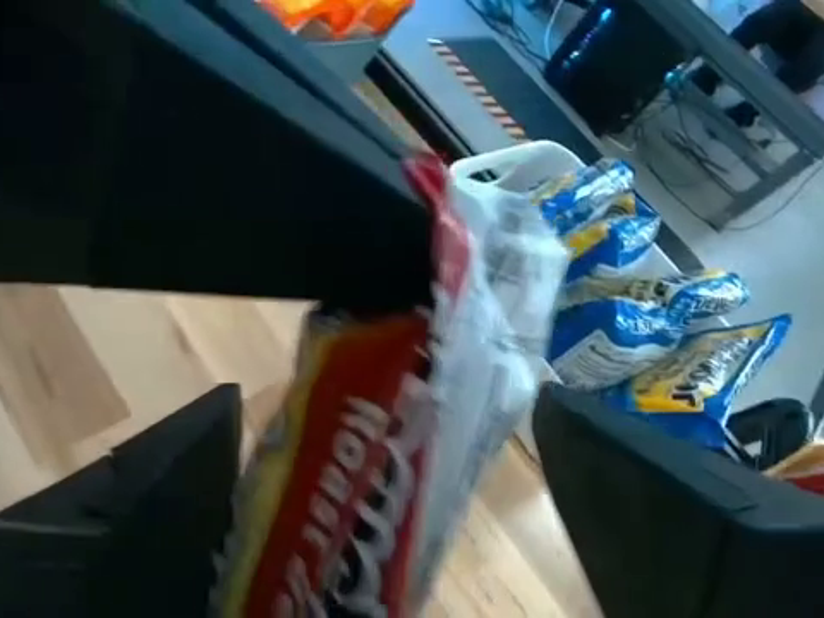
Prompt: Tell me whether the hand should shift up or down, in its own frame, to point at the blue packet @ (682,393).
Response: down

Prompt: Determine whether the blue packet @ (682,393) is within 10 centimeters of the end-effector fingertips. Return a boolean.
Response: false

